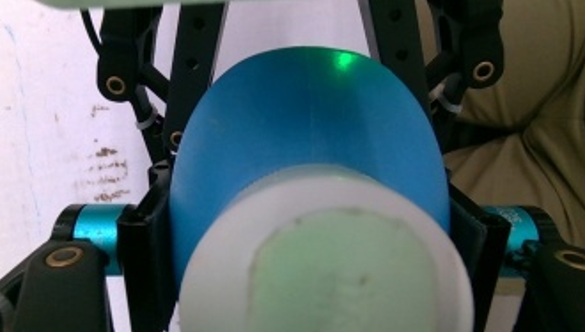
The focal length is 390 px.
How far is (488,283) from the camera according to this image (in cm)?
8.0

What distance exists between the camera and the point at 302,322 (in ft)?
0.17

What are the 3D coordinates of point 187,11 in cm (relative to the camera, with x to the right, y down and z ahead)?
(-2.8, -4.1, 10.0)

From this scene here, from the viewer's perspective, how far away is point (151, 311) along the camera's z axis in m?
0.08

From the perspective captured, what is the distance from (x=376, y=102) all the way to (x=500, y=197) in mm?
417

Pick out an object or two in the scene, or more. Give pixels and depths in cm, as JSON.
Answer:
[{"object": "white cap", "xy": [328, 292], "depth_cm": 5.1}]

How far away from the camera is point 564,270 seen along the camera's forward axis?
0.230 ft

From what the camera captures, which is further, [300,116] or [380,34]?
[380,34]

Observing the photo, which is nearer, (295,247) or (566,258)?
(295,247)

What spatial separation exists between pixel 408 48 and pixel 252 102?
59 millimetres

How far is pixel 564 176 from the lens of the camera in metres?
0.41

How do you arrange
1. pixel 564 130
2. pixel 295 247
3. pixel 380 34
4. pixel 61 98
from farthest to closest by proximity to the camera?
pixel 564 130, pixel 61 98, pixel 380 34, pixel 295 247

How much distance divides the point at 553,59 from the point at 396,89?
42.7 centimetres

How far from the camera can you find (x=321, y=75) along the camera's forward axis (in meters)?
0.06

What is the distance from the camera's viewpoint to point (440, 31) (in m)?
0.12

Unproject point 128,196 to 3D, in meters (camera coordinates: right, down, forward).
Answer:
(-0.128, 0.023, 0.289)

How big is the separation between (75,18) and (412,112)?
30.4 cm

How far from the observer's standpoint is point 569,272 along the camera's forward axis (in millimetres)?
70
